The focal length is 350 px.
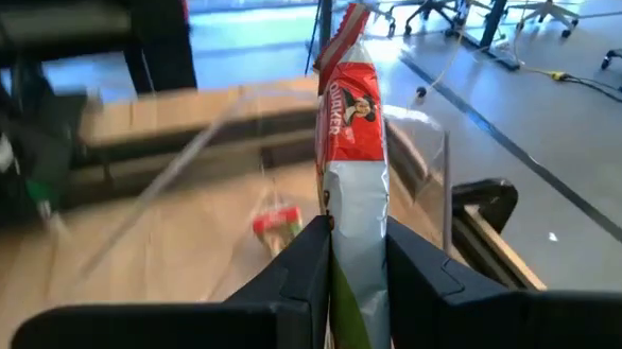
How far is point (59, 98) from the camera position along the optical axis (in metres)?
0.401

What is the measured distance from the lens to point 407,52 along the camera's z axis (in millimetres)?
2691

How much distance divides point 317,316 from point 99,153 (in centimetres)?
33.4

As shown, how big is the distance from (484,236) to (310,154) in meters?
0.182

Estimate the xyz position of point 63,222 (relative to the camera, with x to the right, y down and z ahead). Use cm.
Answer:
(-20.8, 4.0, 29.2)

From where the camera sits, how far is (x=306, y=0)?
3354 millimetres

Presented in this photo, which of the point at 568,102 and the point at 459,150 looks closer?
the point at 459,150

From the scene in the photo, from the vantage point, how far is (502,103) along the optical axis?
2163mm

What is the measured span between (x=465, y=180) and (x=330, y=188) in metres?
1.686

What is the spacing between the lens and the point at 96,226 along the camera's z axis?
29.1cm

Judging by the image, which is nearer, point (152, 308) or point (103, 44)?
point (152, 308)

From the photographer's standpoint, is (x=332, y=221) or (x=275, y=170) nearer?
(x=332, y=221)

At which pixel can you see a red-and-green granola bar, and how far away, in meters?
(355, 179), 0.098 meters

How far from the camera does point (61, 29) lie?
1.585 feet

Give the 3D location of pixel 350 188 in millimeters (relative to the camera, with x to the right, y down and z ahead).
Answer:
(11, 4, 97)

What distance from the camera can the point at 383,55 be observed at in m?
2.665

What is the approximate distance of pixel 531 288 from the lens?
0.805ft

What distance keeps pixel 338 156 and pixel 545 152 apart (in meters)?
2.120
